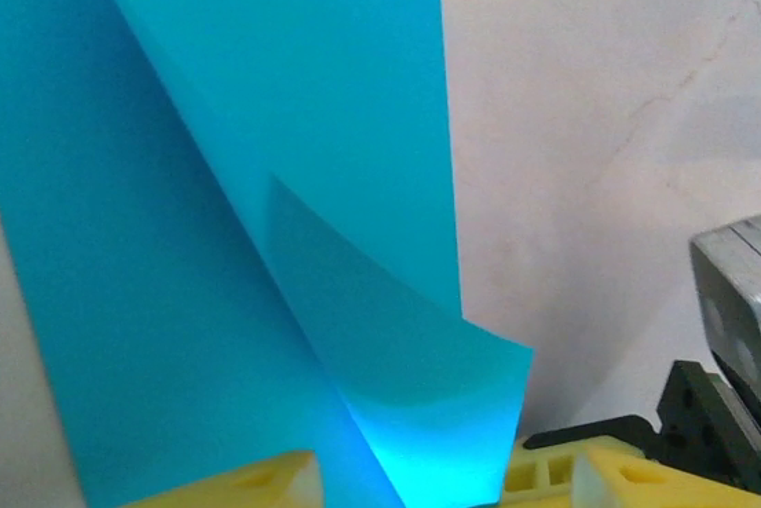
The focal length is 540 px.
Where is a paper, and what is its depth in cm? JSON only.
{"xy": [186, 376], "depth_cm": 10.4}
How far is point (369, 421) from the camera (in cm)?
13.0
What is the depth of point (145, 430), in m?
0.100
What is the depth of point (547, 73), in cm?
17.2
